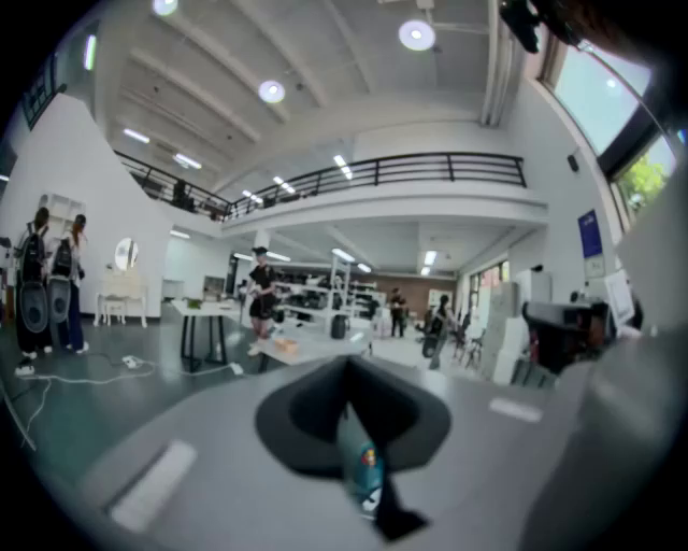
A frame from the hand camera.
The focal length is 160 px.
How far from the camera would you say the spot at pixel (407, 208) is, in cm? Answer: 215.9 centimeters
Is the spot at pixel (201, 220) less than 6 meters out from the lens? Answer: yes
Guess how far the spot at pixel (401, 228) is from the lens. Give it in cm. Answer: 325.9 centimeters
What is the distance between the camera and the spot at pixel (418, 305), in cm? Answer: 647.6 centimeters
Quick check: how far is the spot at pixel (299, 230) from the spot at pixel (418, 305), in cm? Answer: 551.9 centimeters
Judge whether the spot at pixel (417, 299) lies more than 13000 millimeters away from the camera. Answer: no
